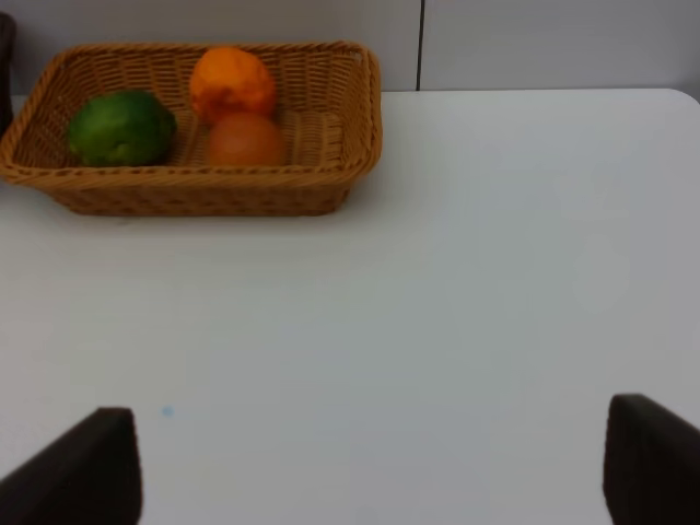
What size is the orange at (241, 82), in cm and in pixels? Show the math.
Physical span ≈ 7.2 cm
Opposite edges: (190, 89), (273, 78)
Apparent span = √((273 - 190)² + (89 - 78)²) = 84 px
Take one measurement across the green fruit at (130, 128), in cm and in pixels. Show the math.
Physical span ≈ 8.7 cm
Opposite edges: (68, 130), (176, 127)
Apparent span = √((176 - 68)² + (130 - 127)²) = 108 px
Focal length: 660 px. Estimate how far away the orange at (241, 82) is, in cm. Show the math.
Depth = focal length · physical span / apparent span = 660 · 7.2 / 84 = 56.6 cm
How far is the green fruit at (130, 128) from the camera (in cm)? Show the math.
Depth = focal length · physical span / apparent span = 660 · 8.7 / 108 = 53.2 cm
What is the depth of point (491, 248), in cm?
52.3
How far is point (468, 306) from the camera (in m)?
0.483
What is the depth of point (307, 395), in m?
0.435
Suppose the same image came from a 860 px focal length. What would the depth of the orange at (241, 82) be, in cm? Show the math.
Depth = focal length · physical span / apparent span = 860 · 7.2 / 84 = 73.7 cm
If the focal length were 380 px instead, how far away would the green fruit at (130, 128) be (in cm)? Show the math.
Depth = focal length · physical span / apparent span = 380 · 8.7 / 108 = 30.6 cm
